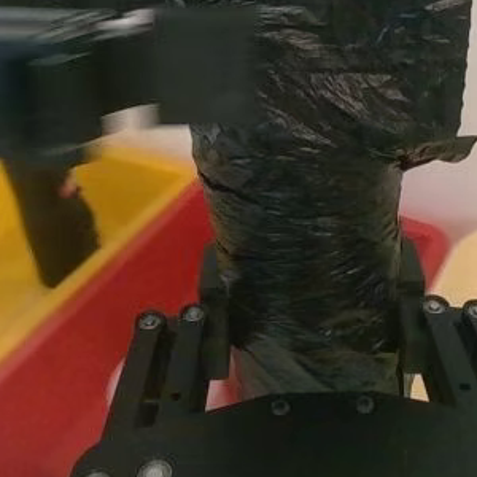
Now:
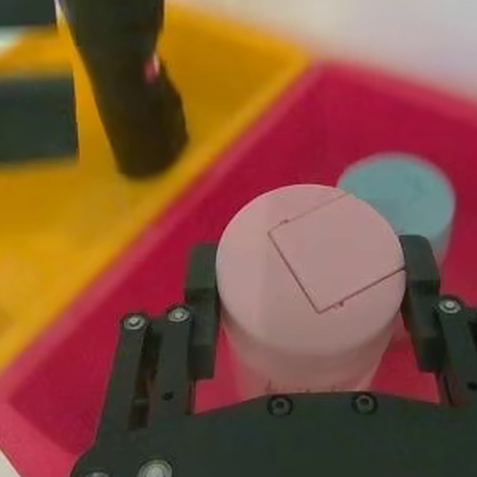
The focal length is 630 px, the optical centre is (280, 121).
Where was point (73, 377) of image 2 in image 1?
out of view
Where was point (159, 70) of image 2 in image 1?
[73, 188]
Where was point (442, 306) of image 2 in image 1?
on the gripper
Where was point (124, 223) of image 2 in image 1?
[42, 303]
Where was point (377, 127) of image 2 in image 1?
hidden
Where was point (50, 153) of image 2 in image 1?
moved
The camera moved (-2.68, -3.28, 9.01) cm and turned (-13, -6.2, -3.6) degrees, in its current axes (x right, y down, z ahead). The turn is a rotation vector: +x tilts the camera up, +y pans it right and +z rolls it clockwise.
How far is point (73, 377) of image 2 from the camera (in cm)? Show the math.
Same point in image 1: out of view, so can't triangulate
Estimated depth ≈ 24.6 cm
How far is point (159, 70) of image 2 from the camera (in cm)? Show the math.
Same point in image 1: (73, 188)
Lens distortion: small
Without the rotation = (73, 188) rotated by (13, 6.2, 3.6) degrees = (147, 34)
Parallax in y = 34 - 70 = -36 px
Pixels from centre = 34 - 121 = -87 px
Depth = (focal length × move down - pixels from centre × move ahead) / parallax = (630 × (-3.28) - (-87) × 9.01) / (-36) = (-2066.4 - (-783.87)) / (-36) = -1282.53 / (-36) = 35.6 cm
